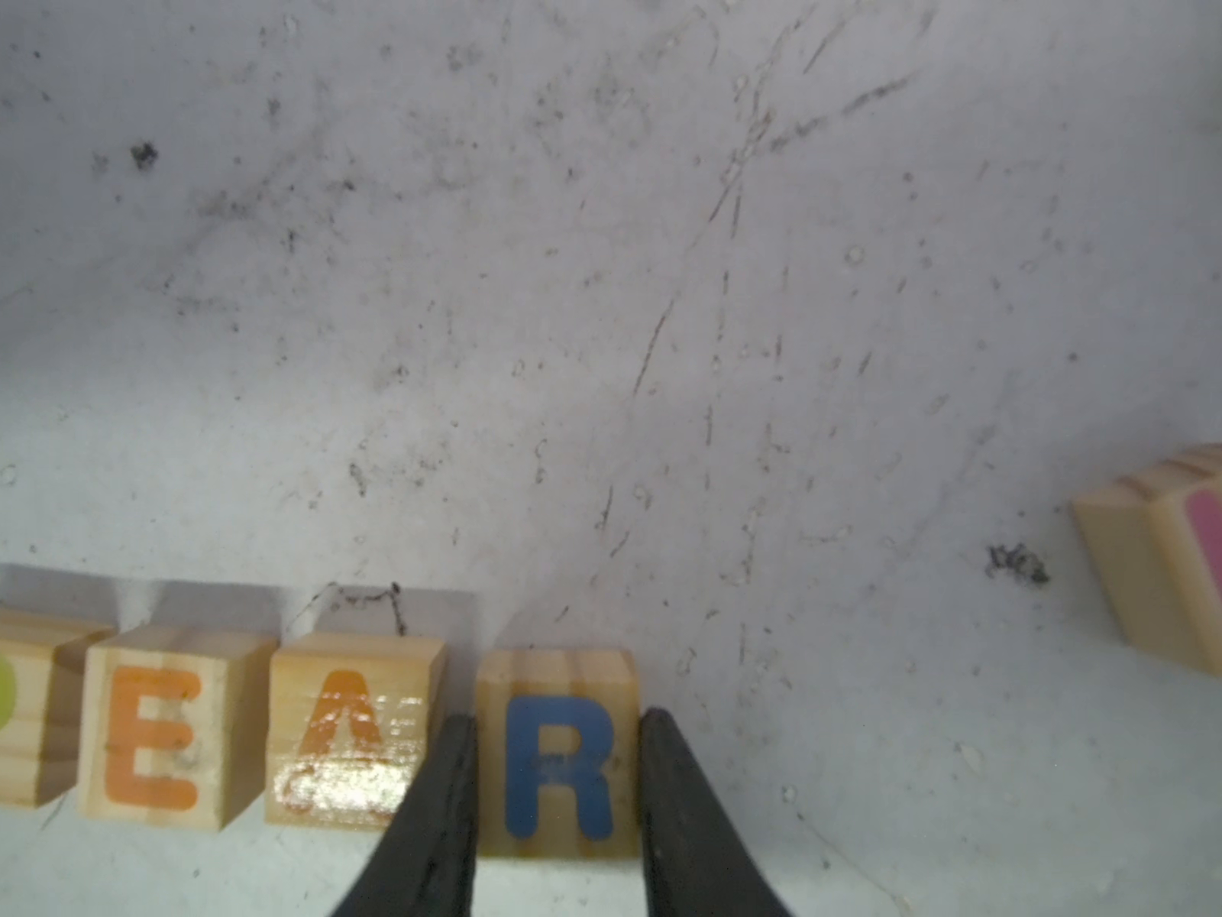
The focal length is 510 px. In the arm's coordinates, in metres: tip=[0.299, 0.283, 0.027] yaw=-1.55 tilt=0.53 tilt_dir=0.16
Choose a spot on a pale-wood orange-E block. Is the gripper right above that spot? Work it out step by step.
Pale-wood orange-E block: pixel (177, 682)
Where the gripper would land: (556, 743)
Gap right in the picture ≈ -0.072 m
Gap up in the picture ≈ 0.009 m
Picture right, in the arm's axes = (cos(yaw), sin(yaw)) = (cos(-1.55), sin(-1.55)) = (0.021, -1.000)
Picture up, in the arm's axes = (-sin(yaw), cos(yaw)) = (1.000, 0.021)
Move = gap right * picture right + gap up * picture up = -0.072 * (0.021, -1.000) + 0.009 * (1.000, 0.021) = (0.007, 0.072) m
New position = tip + move = (0.299, 0.283) + (0.007, 0.072) = (0.306, 0.355) m
Distance to move = sqrt(0.007^2 + 0.072^2) = 0.072 m
Lined up (within 0.02 m)? 0.072 >= 0.02, so no
